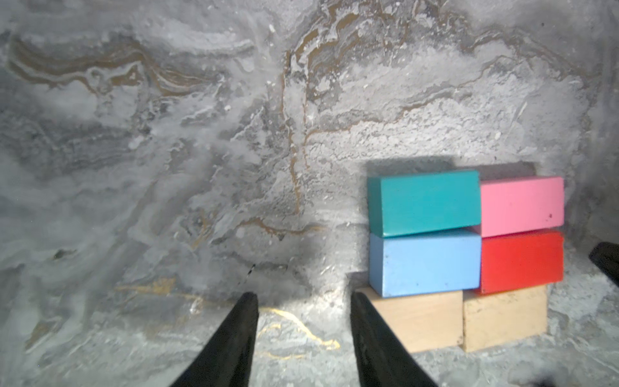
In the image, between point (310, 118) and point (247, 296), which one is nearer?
point (247, 296)

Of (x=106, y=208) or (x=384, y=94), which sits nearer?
(x=106, y=208)

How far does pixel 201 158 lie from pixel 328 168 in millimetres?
66

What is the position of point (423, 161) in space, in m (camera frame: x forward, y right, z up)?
(0.129, 0.071, 0.012)

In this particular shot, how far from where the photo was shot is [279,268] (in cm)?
11.7

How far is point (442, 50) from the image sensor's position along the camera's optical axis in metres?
0.129

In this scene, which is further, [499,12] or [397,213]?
[499,12]

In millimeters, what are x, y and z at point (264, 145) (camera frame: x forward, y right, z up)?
(113, -21, 18)

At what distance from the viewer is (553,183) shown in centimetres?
12.9

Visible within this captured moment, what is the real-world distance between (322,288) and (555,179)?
0.499ft

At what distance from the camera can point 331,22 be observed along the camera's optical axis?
0.116 meters

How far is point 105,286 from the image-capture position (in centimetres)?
10.3

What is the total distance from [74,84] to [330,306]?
0.162 meters

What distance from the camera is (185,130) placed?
4.18 inches

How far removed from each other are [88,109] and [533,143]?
0.255 metres

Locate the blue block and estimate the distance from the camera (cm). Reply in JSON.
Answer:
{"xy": [423, 263], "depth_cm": 11.5}

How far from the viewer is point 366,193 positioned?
124 millimetres

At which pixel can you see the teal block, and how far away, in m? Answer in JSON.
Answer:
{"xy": [423, 201], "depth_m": 0.114}

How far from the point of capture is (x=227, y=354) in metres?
0.063
